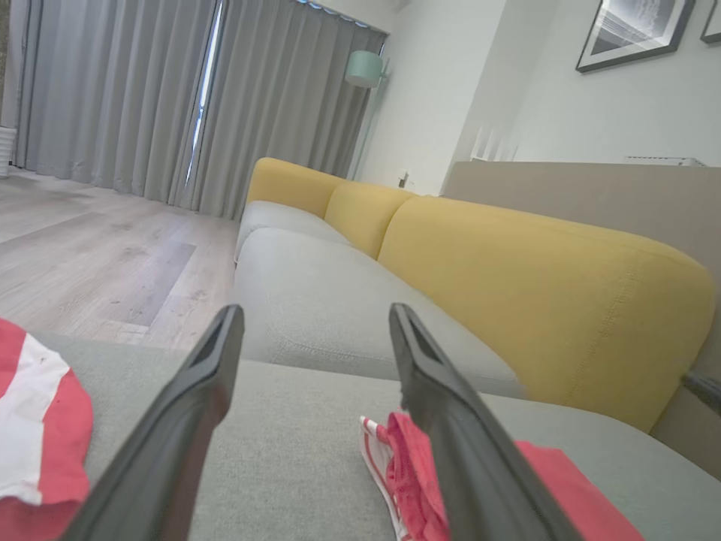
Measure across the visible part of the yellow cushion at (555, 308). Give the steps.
Actual size ~ 109.3 cm
Endpoints: (379, 258), (699, 349)
Size in pixels = sqrt((699 - 379)**2 + (349 - 258)**2) = 333 px
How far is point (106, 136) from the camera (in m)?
3.13
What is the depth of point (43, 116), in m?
3.00
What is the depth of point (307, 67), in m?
3.29
